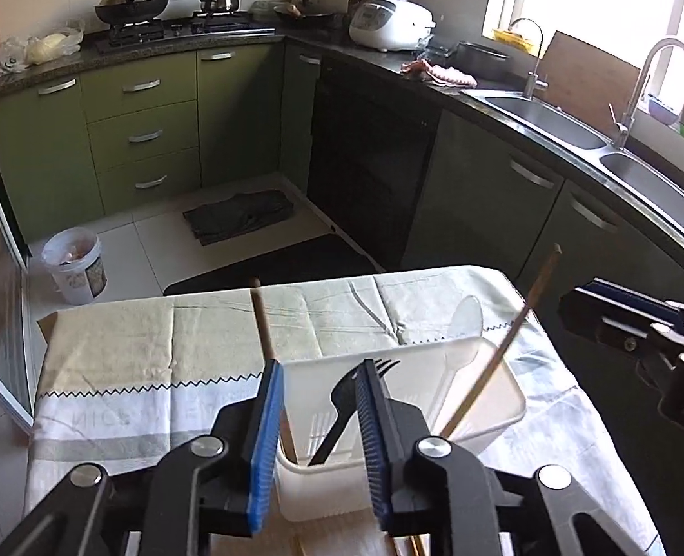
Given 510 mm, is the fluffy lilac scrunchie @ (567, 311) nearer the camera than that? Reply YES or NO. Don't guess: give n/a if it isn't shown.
n/a
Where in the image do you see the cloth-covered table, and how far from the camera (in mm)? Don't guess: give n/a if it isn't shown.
(129, 357), 364 mm
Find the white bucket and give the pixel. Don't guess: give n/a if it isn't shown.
(73, 266)
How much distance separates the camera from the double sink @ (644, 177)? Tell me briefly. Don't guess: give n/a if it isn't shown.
About 895 mm from the camera.
